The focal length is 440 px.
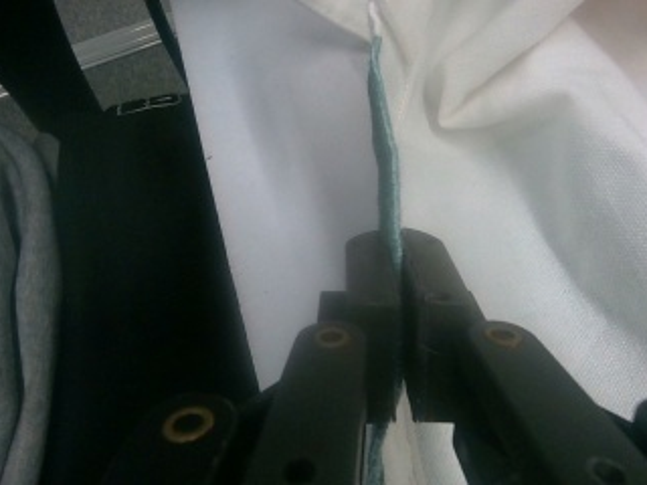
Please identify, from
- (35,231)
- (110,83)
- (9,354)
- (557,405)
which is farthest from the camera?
(110,83)

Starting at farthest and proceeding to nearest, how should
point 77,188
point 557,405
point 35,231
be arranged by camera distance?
point 77,188 → point 35,231 → point 557,405

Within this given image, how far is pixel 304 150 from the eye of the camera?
18.0 cm

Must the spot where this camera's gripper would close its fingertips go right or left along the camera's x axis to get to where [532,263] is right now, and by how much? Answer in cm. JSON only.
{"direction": "right", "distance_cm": 5.4}

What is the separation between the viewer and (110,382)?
0.794 feet

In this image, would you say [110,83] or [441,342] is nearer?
[441,342]

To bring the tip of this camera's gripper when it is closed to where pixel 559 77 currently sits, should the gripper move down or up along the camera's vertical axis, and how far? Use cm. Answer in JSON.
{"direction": "up", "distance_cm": 6.4}

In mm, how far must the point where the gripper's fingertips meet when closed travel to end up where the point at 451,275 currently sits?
27

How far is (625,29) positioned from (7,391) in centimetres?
31.2

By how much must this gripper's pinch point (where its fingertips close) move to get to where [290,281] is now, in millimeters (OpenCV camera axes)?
(-28, 8, 48)

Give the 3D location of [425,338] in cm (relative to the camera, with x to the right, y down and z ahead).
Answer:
(1.8, 1.7, 7.7)

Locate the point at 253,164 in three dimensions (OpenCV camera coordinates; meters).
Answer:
(-0.028, -0.032, 0.182)

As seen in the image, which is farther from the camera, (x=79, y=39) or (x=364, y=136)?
(x=79, y=39)

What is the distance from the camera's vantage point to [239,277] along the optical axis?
0.164 metres

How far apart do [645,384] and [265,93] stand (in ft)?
0.578

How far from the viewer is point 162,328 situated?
0.834ft

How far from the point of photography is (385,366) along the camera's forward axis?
0.080 metres

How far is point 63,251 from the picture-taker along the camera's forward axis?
280mm

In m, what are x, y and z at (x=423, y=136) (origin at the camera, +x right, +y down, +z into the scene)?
(0.039, -0.042, 0.170)

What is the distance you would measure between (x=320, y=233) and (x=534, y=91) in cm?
9.1

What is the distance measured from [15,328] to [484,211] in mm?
235

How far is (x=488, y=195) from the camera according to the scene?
0.158 meters

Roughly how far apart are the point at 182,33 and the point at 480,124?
0.492 feet

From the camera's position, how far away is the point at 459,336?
0.245 feet

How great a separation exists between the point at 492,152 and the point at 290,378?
0.132 meters

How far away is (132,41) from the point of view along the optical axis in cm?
128.3

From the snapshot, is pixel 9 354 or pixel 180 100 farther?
pixel 180 100
